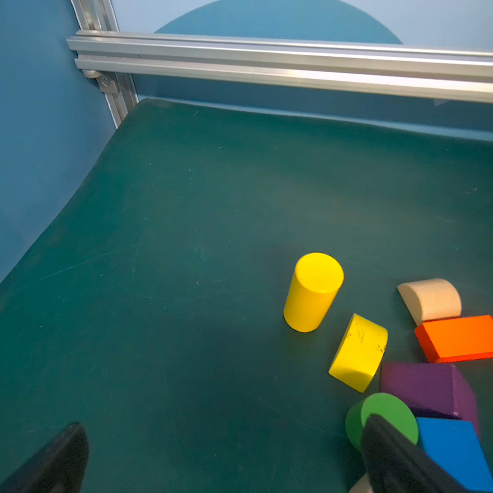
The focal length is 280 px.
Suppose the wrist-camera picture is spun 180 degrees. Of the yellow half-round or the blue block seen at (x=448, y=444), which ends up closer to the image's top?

The blue block.

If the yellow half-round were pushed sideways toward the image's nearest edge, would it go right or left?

Right.

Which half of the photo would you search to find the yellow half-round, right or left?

Right.

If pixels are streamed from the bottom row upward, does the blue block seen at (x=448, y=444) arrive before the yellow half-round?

Yes.

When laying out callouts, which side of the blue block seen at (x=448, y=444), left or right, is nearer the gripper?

Left.

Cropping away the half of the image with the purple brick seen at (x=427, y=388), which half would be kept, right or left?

Left.

